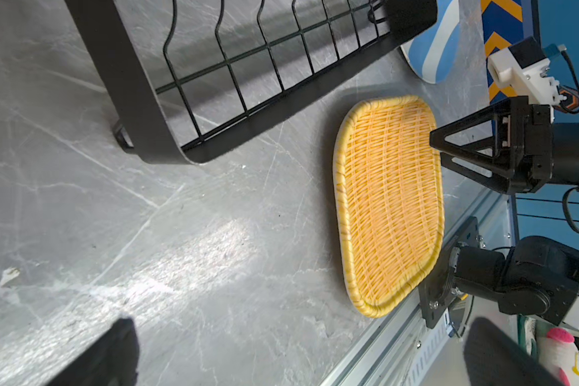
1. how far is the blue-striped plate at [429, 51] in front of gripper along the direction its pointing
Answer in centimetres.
39.5
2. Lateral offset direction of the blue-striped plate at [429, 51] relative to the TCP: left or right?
right
